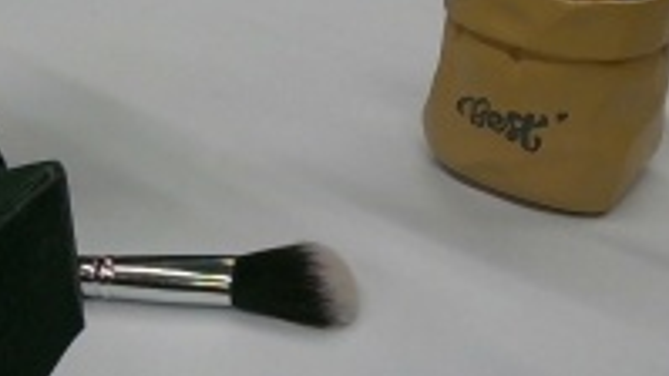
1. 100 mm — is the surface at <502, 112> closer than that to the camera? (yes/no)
no
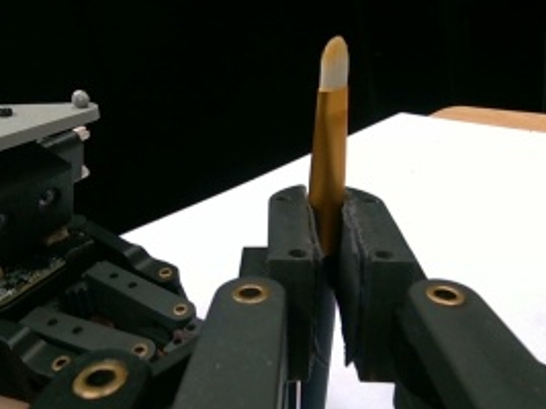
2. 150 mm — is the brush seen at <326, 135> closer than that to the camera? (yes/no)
yes
